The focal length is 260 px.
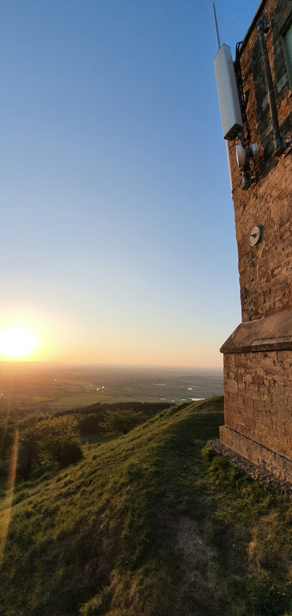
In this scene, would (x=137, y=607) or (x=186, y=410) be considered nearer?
(x=137, y=607)

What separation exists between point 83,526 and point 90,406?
42.2m

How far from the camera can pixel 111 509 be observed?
20.1 ft

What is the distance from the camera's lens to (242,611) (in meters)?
3.28

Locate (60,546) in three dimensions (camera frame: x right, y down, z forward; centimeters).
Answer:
(-196, 545, 597)

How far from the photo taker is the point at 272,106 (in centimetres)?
568

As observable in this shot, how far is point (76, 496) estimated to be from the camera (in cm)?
788

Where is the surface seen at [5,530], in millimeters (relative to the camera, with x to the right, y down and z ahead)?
(-4138, 6567, 7711)

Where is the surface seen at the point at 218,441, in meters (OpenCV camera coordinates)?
(2.04, 3.74, 7.31)

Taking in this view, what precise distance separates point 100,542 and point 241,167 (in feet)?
29.7

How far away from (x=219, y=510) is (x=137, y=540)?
65.1 inches

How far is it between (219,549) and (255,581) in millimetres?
762

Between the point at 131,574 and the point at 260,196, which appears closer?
the point at 131,574

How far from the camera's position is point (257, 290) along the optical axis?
6395 mm

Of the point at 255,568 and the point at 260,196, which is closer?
the point at 255,568

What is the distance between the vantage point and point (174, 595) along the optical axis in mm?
3793

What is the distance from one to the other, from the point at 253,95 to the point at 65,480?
45.9 ft

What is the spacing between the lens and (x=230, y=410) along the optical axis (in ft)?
22.2

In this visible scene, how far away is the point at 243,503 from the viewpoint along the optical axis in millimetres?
4844

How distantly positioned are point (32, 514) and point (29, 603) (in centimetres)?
352

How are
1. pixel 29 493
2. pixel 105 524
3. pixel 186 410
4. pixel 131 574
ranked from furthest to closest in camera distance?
1. pixel 186 410
2. pixel 29 493
3. pixel 105 524
4. pixel 131 574

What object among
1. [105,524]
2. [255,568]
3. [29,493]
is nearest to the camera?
[255,568]

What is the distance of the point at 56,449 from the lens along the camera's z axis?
1666 cm
